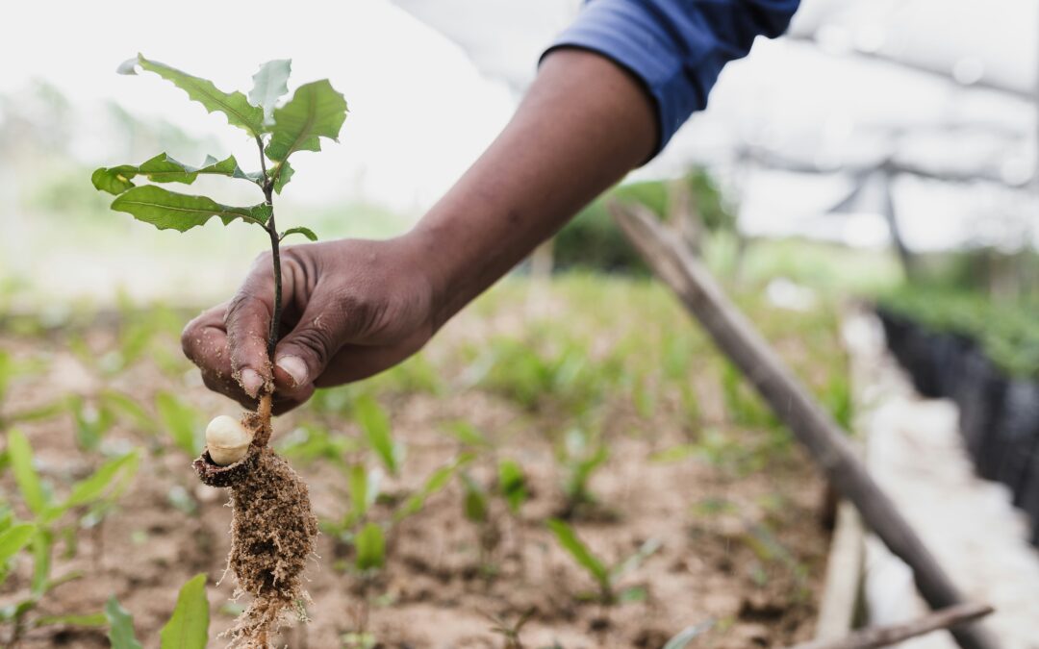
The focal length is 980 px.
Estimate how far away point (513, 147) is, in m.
0.587
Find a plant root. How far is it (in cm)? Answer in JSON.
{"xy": [265, 533], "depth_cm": 48.9}
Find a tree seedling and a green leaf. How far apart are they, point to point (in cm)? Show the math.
Tree seedling: at (258, 474), depth ≈ 48.3 cm
Green leaf: at (164, 172), depth ≈ 45.2 cm
Gap in the image plane ≈ 14.8 cm
Depth gap = 48.3 − 45.2 = 3.1 cm
Total distance = √(gap in the image plane² + depth gap²) = √(14.8² + 3.1²) = 15.1 cm
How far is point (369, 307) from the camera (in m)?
0.521
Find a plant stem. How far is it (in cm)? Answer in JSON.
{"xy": [273, 256], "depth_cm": 45.8}
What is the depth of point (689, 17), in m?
0.645
